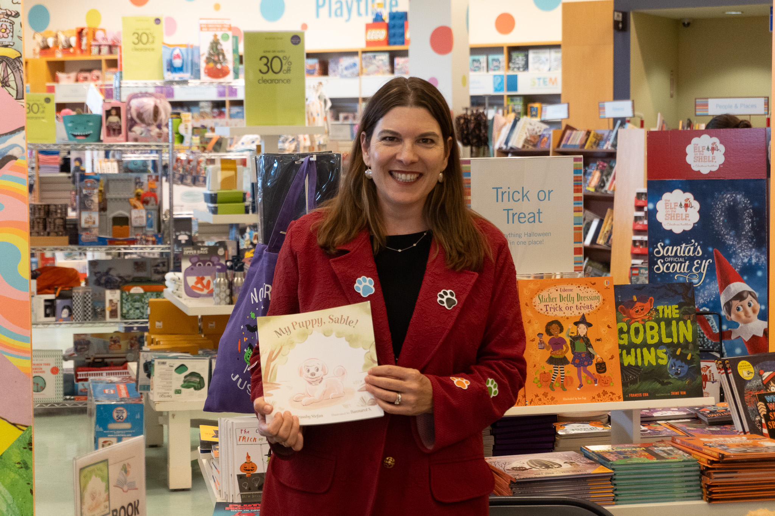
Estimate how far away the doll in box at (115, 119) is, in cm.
574.6
